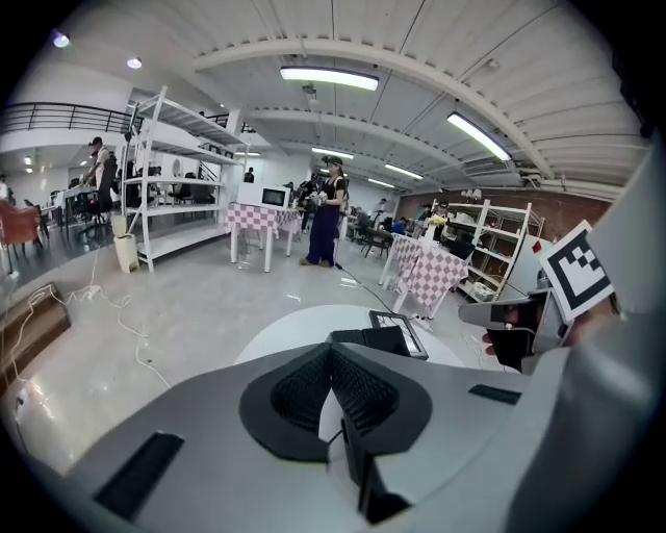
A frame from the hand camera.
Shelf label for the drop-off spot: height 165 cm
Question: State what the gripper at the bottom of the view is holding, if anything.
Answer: The gripper doesn't appear to be holding anything.

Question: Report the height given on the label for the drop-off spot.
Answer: 165 cm

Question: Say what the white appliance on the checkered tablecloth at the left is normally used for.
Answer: Heating food

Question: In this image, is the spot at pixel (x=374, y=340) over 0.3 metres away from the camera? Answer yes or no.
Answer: No.

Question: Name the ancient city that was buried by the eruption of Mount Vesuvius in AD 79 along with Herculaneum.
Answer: Pompeii

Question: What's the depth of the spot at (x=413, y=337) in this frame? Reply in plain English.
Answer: From the lens, the spot at (x=413, y=337) is about 0.35 metres away.

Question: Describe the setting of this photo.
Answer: It is a large indoor space with a shiny pale floor, metal shelves, tables and several people.

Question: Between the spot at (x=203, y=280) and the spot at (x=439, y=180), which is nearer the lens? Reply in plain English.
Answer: From the camera's viewpoint, the closer of the spot at (x=439, y=180) and the spot at (x=203, y=280) is the spot at (x=203, y=280).

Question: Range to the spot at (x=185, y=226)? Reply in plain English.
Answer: The spot at (x=185, y=226) lies at roughly 2.15 metres from the camera.

